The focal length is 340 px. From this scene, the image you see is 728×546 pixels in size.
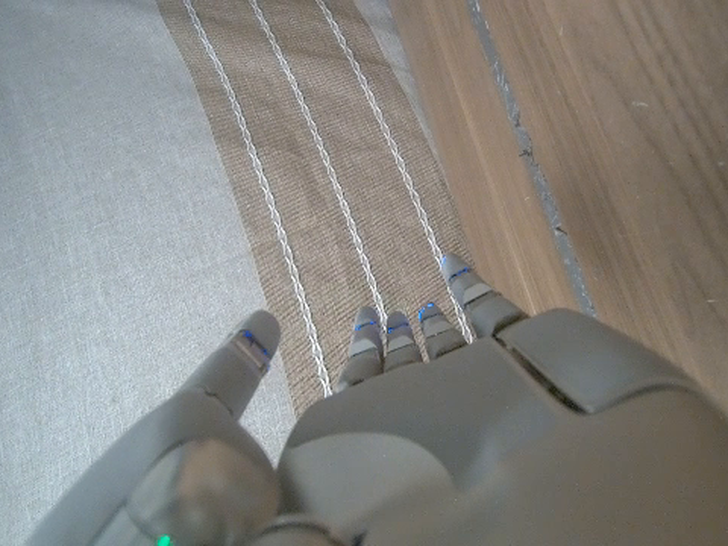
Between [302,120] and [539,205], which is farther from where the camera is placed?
[302,120]

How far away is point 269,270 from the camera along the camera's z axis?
528mm

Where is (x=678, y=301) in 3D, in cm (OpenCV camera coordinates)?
(14.4, 1.2, 14.4)

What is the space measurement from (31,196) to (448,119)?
69.4cm

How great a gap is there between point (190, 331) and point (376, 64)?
49.4cm

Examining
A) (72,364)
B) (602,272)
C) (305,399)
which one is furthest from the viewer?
(72,364)

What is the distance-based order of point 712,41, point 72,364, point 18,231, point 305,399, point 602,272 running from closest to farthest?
point 712,41
point 602,272
point 305,399
point 72,364
point 18,231

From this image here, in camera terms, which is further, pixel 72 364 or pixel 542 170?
pixel 72 364

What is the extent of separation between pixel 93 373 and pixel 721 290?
27.15 inches

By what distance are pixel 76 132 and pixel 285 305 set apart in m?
0.49

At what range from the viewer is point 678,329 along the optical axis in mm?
148

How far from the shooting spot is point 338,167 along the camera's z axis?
550 mm

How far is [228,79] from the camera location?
619 mm

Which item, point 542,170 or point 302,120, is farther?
point 302,120

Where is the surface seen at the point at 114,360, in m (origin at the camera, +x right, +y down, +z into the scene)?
(-0.368, 0.120, 0.533)

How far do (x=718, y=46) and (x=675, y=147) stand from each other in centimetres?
3.4

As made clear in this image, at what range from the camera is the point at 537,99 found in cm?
21.5

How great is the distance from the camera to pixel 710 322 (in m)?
0.13

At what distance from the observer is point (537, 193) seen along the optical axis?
0.25m

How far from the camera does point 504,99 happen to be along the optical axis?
0.856 ft

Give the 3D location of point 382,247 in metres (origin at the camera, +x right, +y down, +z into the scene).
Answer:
(0.030, -0.034, 0.510)

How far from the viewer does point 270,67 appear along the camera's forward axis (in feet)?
2.00

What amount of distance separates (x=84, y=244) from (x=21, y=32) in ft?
1.46
